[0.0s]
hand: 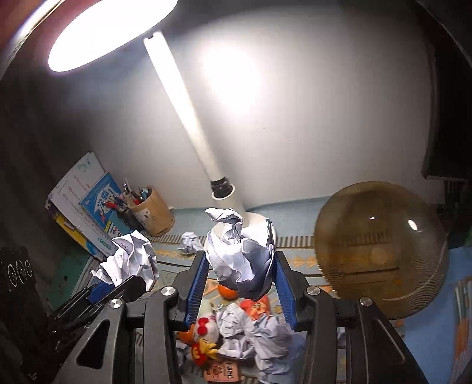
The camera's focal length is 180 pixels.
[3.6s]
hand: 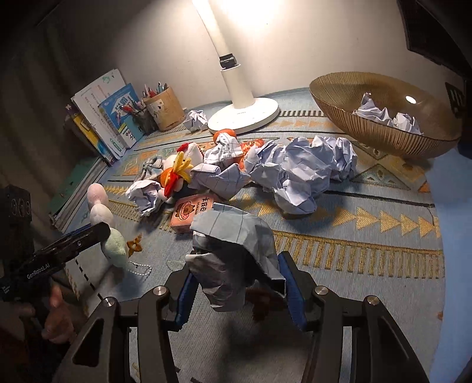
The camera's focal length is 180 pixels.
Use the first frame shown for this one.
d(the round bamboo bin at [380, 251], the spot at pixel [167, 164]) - 51.6 cm
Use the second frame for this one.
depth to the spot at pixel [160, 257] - 20.6 cm
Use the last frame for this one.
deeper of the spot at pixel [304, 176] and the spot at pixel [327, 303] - The spot at pixel [304, 176]
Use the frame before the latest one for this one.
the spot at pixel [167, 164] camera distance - 41.4 cm
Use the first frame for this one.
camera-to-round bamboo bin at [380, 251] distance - 27.0 cm
